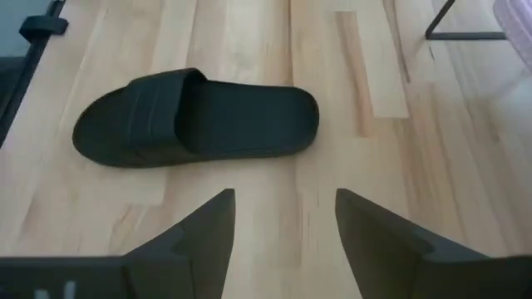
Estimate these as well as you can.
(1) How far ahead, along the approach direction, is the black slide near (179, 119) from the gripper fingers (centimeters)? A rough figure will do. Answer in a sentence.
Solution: The forward offset of the black slide near (179, 119) from the gripper's fingertips along the approach axis is 15 cm.
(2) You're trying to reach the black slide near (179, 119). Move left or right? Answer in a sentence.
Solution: With respect to the fingers, the black slide near (179, 119) is located on the left.
